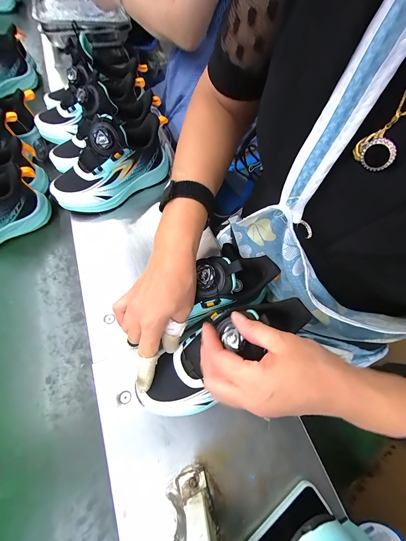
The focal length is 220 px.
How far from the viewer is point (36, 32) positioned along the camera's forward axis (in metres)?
0.671

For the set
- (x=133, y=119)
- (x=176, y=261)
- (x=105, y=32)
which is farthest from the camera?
(x=105, y=32)

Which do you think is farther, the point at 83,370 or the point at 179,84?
the point at 179,84

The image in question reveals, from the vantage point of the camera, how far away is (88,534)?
0.240m

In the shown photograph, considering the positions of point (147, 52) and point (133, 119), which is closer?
point (133, 119)

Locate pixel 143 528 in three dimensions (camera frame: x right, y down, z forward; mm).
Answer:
(-63, 271, 231)

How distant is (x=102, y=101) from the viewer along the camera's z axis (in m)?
0.359

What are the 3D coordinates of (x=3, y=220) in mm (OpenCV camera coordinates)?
(-325, -81, 356)

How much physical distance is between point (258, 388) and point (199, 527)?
0.139 metres

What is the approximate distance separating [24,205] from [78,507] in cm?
42.5

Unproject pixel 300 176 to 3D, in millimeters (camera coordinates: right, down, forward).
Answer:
(67, -65, 151)

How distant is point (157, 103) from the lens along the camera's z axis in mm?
427

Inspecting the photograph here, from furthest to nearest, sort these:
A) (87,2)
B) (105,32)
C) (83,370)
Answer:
(87,2), (105,32), (83,370)

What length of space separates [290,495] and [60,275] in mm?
438

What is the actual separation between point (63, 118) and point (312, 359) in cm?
58.6

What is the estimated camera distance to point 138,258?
1.259 feet

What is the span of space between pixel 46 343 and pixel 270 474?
0.346 metres

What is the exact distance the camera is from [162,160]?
0.424 meters

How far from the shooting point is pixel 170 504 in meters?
0.243

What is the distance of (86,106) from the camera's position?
36.5cm

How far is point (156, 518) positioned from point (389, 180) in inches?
14.56

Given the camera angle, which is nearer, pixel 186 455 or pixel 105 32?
pixel 186 455

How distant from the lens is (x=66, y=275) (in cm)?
37.2
